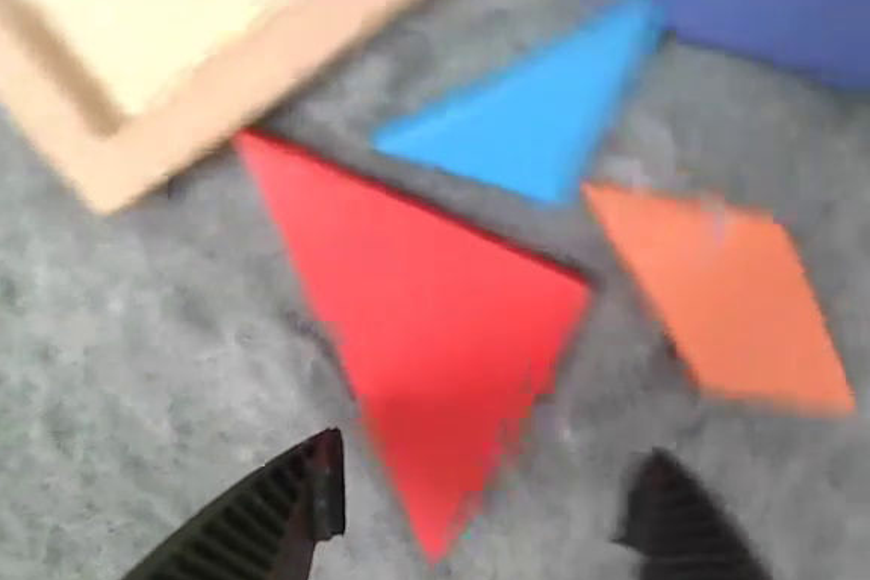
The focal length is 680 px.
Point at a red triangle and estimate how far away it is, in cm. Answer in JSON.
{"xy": [451, 326], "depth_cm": 12.8}
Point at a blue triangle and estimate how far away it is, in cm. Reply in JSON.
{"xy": [522, 132], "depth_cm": 11.5}
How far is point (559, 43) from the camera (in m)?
0.116
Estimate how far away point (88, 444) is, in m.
0.144
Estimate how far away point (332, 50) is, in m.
0.110
